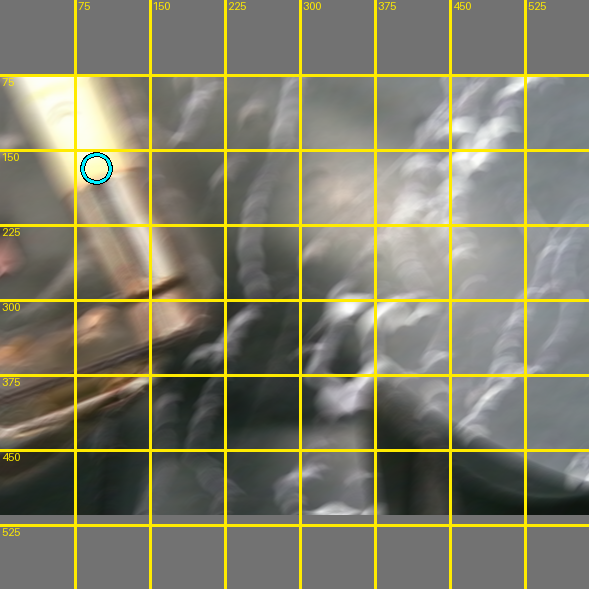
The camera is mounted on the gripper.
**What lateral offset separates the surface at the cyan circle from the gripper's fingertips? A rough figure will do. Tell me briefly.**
Best guess: 4 cm to the left.

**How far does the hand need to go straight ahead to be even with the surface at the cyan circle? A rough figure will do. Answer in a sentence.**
The surface at the cyan circle is 3 cm ahead.

